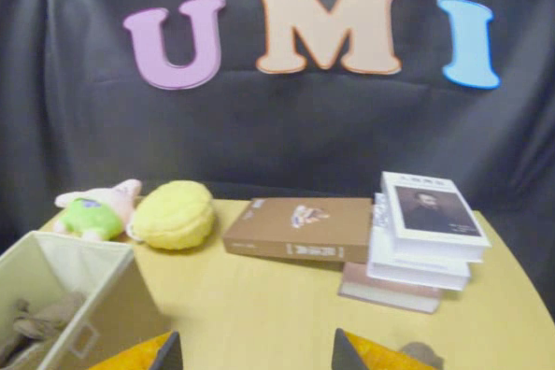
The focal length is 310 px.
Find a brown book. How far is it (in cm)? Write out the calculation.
Position in the image: (313, 229)
Edges: (233, 223), (369, 230)
Span in the image = √((369 - 233)² + (230 - 223)²) = 136 px
True span ≈ 25.5 cm
Distance = focal length × true span / span in the image = 310 × 25.5 / 136 = 58.1 cm
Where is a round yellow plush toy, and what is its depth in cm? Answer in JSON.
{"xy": [172, 221], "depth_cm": 53.7}
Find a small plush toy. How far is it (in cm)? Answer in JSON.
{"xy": [92, 217], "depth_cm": 56.4}
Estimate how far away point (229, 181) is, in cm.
87.1
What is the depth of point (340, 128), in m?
0.732
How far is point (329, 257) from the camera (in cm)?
49.7
